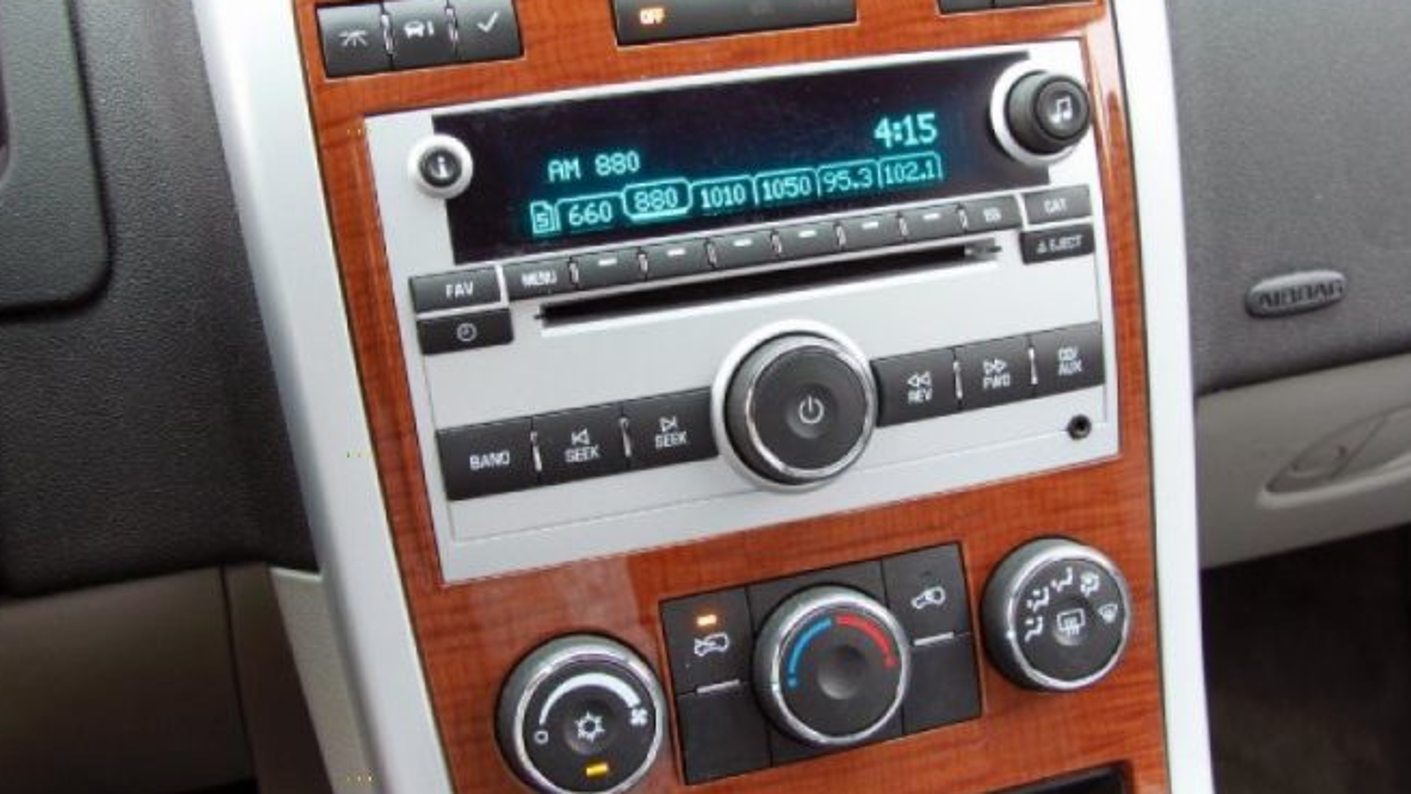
The car radio head unit at column 749, row 294 sits 66.1 centimeters from the camera.
The climate control panel at column 812, row 665 sits 66.2 centimeters from the camera.
The silver trim surround at column 316, row 290 sits 63.0 centimeters from the camera.
The blue and red temperature dial at column 831, row 667 sits 66.4 centimeters from the camera.
The center console at column 728, row 374 sits 65.1 centimeters from the camera.
The wood grain trim panel at column 639, row 579 sits 66.0 centimeters from the camera.
